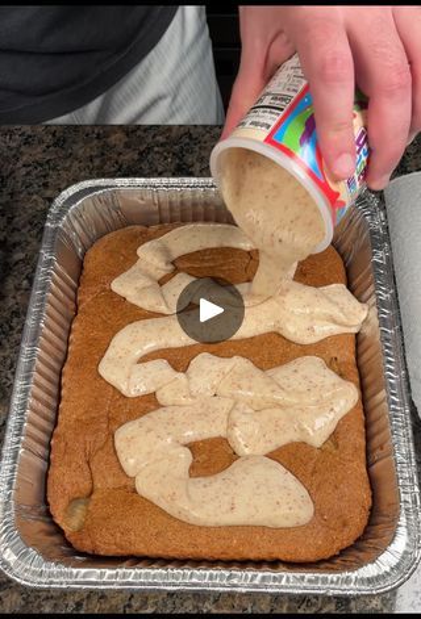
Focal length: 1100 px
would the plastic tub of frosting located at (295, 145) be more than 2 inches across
yep
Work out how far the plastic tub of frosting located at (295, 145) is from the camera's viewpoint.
24.1 inches
